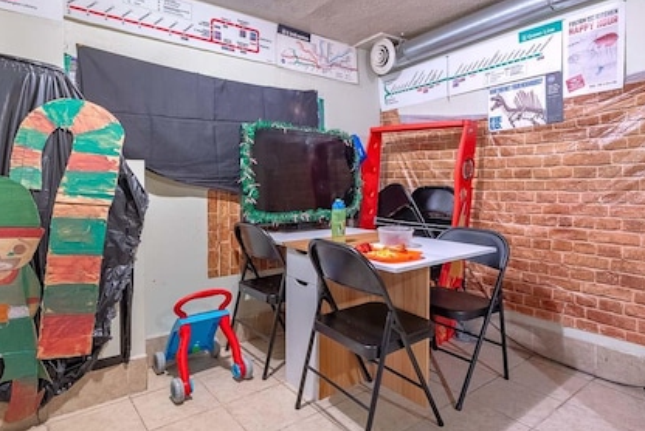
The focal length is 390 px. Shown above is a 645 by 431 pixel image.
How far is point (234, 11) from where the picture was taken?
2739 millimetres

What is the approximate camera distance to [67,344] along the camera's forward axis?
6.16ft

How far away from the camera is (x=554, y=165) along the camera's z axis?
2.49 metres

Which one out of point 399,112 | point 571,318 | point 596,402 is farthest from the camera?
point 399,112

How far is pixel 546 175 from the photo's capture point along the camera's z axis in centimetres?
252

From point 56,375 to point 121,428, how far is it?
411mm

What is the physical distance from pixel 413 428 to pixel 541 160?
1813 millimetres

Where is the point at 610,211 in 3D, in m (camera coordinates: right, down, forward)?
(1.64, -0.02, 2.26)

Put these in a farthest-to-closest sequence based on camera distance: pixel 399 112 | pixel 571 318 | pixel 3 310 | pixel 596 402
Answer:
pixel 399 112
pixel 571 318
pixel 596 402
pixel 3 310

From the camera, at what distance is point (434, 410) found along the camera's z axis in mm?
1781

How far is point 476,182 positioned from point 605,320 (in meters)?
1.16

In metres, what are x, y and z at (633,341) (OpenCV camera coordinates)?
(1.72, 0.70, 2.20)

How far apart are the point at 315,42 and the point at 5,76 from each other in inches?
84.4

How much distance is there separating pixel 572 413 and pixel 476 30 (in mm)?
2394

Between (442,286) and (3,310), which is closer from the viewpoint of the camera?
(3,310)

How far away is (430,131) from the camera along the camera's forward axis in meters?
3.17

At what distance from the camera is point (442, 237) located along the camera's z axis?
2525 millimetres

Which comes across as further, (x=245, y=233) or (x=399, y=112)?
(x=399, y=112)

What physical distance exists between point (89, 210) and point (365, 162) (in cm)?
208

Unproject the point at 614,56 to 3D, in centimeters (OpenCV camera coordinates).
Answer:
(164, -90, 222)

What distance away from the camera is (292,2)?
2621mm

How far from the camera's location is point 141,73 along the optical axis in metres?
2.34

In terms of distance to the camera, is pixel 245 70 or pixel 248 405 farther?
pixel 245 70
